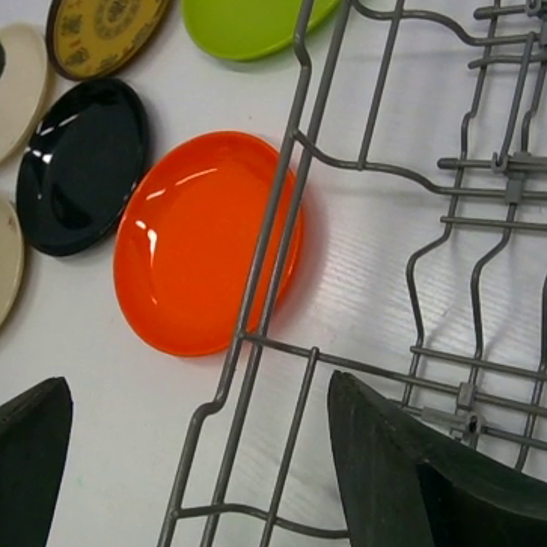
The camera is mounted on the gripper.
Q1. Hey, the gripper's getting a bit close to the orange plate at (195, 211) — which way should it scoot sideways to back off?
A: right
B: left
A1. A

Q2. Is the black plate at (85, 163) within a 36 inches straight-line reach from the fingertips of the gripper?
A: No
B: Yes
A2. B

